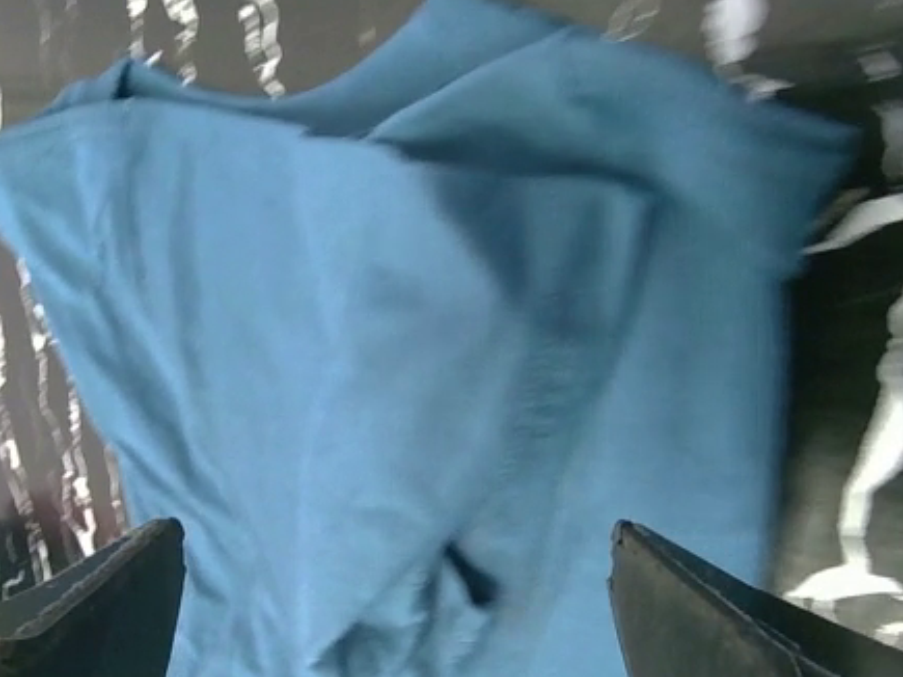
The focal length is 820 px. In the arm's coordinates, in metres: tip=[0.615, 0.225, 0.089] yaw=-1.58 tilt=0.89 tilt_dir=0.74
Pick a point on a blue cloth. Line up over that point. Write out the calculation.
Blue cloth: at (414, 320)
Where the gripper would land: (545, 467)
Error right in the image ~ -0.022 m
Error up in the image ~ 0.035 m
Image right, in the arm's axes = (cos(yaw), sin(yaw)) = (cos(-1.58), sin(-1.58)) = (-0.009, -1.000)
Image up, in the arm's axes = (-sin(yaw), cos(yaw)) = (1.000, -0.009)
Move = error right * image right + error up * image up = -0.022 * (-0.009, -1.000) + 0.035 * (1.000, -0.009) = (0.035, 0.022) m
Goal = tip + move = (0.615, 0.225) + (0.035, 0.022) = (0.650, 0.247) m
Length of the move = sqrt(0.035**2 + 0.022**2) = 0.041 m
Lined up to begin with (within 0.02 m)? 0.041 >= 0.02, so no
